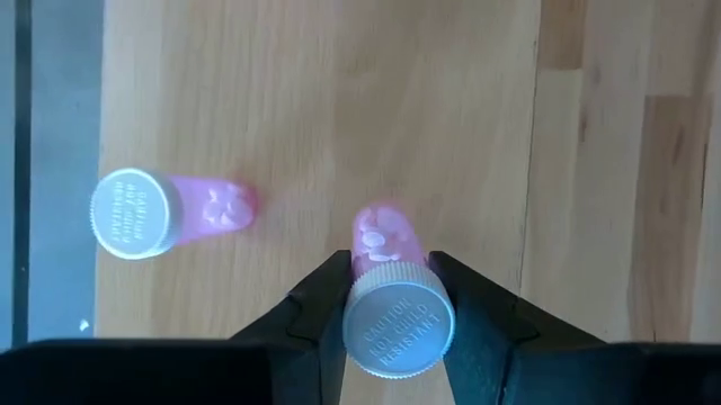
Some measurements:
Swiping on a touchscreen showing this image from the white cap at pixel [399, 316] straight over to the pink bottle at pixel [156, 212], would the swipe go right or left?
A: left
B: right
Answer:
A
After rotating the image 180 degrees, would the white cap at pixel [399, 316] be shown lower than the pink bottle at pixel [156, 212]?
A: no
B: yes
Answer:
A
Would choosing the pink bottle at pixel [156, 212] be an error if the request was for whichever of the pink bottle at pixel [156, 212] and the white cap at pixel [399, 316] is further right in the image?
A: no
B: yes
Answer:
B
